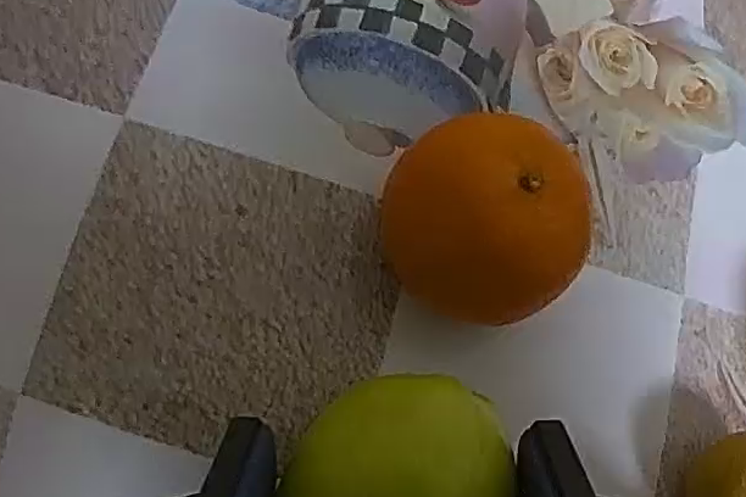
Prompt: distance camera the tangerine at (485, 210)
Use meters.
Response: It's 0.127 m away.

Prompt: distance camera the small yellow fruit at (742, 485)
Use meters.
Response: It's 0.136 m away.

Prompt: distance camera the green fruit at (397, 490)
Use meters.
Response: It's 0.106 m away.

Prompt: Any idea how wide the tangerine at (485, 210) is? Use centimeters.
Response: roughly 3.9 cm

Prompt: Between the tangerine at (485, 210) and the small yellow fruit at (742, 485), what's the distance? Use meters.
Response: roughly 0.079 m

